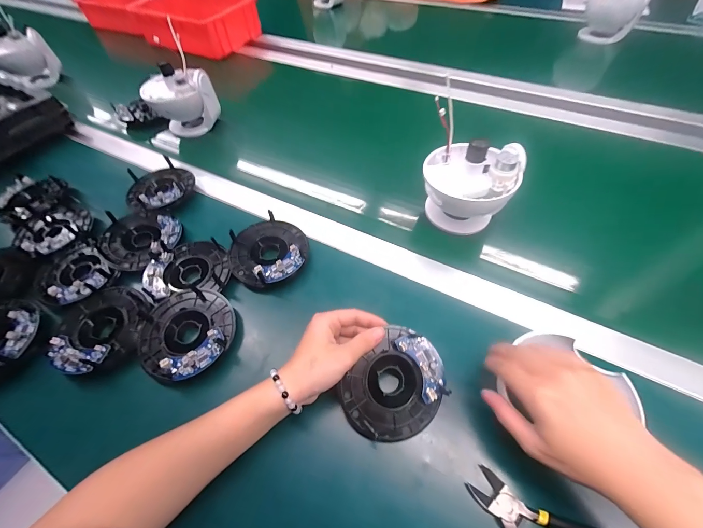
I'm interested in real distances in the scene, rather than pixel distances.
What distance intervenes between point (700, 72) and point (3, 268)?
1.524m

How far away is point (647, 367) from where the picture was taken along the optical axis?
1.019 feet

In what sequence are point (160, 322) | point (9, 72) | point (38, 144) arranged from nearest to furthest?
point (160, 322) < point (38, 144) < point (9, 72)

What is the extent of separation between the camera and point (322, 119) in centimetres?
96.1

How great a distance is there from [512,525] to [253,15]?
108.7 cm

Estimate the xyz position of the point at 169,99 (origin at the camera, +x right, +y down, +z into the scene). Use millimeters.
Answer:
(-318, -288, 519)

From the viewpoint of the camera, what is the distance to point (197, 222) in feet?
1.588

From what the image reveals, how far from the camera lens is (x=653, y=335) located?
2.519 feet

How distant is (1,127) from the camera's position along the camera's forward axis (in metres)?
0.494

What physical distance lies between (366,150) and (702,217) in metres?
0.894

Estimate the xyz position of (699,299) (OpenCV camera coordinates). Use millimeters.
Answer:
(792, 80, 675)

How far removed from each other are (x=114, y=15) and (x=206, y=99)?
2.156 feet

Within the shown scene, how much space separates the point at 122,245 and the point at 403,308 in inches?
15.13

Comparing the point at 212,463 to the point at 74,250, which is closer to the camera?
the point at 212,463

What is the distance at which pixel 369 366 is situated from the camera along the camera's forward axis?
0.289m

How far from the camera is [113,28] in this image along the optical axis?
861 millimetres

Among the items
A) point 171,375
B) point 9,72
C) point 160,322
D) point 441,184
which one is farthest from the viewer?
point 9,72

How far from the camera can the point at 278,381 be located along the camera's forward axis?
0.833 feet

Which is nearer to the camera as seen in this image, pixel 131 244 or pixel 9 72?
pixel 131 244

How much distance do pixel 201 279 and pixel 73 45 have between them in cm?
83.8

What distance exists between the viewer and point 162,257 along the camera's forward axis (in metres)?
0.380

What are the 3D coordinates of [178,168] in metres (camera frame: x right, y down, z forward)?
(-0.289, -0.159, 0.496)

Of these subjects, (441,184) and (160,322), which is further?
(441,184)
